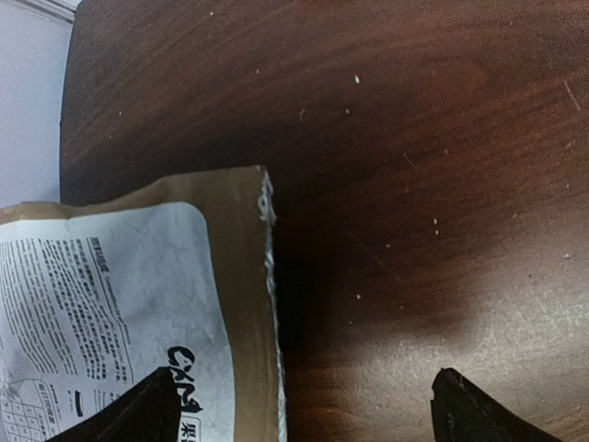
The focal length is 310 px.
please estimate depth for point <271, 408>
(1) 23.5 cm
(2) 14.1 cm
(3) 39.0 cm
(2)

How far off is point <400, 77> from whoever took this picture?
(1) 29.2 cm
(2) 16.1 cm
(2)

How much is the distance from point <318, 252> to point <503, 175>?
(1) 5.1 cm
(2) 17.1 cm
(3) 7.6 cm
(4) 11.4 cm
(4)

Estimate the distance between the camera and point <503, 175>.
(1) 14.1 cm
(2) 40.2 cm
(3) 23.8 cm
(4) 8.3 cm
(1)

Please tell me the depth of point <165, 292> as seen from the camera.
(1) 13.9 cm
(2) 7.1 cm
(1)

Range to point <234, 216>?
(1) 40.3 cm
(2) 22.8 cm
(3) 7.3 cm
(4) 12.9 cm
(4)

how far is point <165, 292> from point <299, 386> in real life
(1) 6.5 cm
(2) 17.5 cm
(3) 10.6 cm
(4) 28.8 cm
(3)

